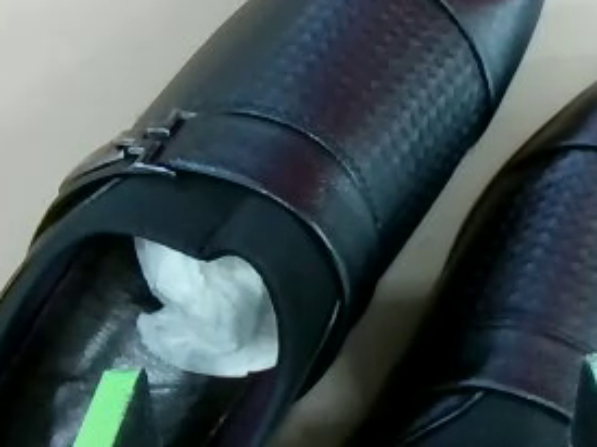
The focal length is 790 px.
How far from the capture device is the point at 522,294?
20.6 centimetres

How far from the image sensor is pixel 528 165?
246 mm

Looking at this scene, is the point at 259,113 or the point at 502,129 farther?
the point at 502,129

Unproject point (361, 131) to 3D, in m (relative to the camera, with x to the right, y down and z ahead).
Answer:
(0.016, -0.023, 0.200)

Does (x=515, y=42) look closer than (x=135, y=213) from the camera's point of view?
No

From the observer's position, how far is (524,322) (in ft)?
0.647

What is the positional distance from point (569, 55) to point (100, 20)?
0.171 metres

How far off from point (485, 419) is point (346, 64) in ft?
0.328

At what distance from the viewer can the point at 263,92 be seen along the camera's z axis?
20.0cm

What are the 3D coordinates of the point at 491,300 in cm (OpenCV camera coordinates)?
(5.2, 2.1, 20.9)

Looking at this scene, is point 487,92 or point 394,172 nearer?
point 394,172

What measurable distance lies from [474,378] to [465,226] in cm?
9.0

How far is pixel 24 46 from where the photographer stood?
0.850 ft

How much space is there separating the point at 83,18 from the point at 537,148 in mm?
161

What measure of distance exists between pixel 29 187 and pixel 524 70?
0.590 feet

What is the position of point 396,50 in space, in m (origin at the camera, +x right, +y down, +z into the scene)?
(0.027, -0.048, 0.216)

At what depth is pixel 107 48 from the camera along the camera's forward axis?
0.262 m

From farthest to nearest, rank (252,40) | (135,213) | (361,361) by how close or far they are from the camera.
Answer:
(361,361) → (252,40) → (135,213)

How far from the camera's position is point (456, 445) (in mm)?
171

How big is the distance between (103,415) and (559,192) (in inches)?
6.18

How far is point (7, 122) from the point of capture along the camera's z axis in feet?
0.843

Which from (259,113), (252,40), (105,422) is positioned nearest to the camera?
(105,422)

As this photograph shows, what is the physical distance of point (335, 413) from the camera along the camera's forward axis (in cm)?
25.9
